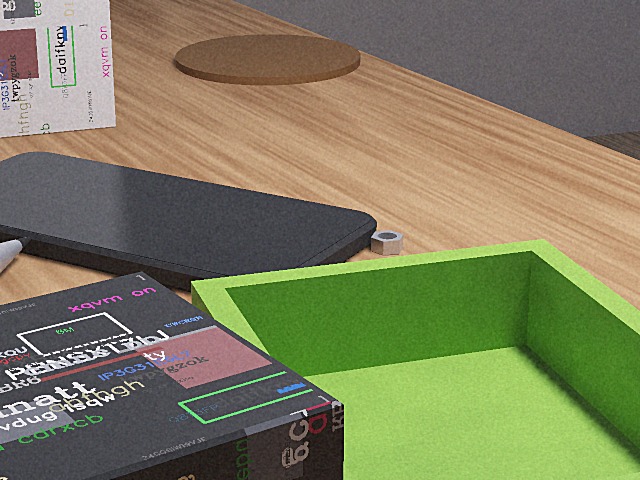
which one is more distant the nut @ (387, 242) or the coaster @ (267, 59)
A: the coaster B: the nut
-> A
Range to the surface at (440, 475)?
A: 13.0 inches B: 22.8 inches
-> A
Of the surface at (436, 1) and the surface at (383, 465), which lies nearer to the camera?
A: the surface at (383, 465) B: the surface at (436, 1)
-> A
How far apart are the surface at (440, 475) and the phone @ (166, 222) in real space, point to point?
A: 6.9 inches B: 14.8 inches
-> A
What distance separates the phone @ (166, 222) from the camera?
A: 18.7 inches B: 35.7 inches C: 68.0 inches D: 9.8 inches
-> A
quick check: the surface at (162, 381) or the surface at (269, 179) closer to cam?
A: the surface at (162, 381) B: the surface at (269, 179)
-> A
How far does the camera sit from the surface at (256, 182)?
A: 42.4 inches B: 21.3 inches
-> B
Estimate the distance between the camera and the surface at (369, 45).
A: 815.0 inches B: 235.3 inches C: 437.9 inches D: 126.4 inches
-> D
